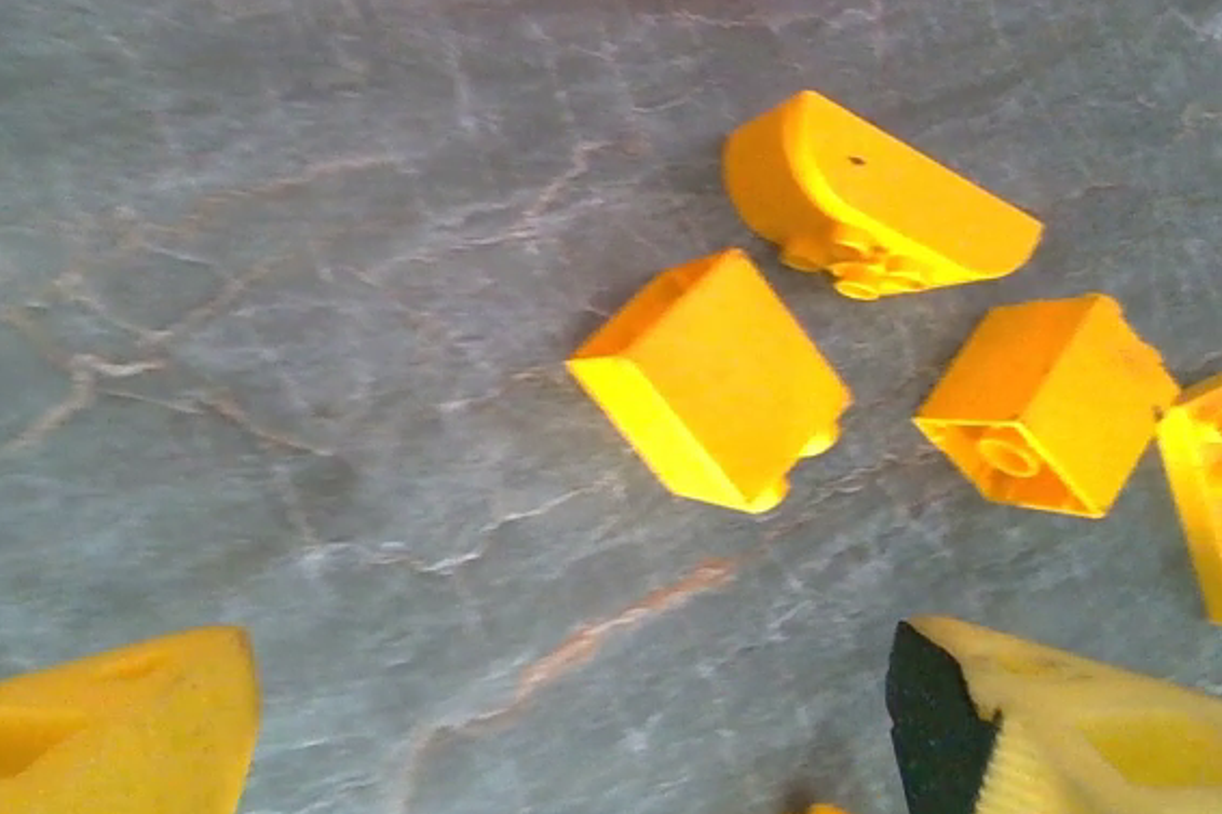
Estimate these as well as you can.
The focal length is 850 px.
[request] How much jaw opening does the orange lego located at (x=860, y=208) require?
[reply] ~0.033 metres
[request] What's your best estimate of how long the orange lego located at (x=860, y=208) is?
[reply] ~0.061 metres
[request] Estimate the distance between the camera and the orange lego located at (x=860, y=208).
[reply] ~0.167 metres
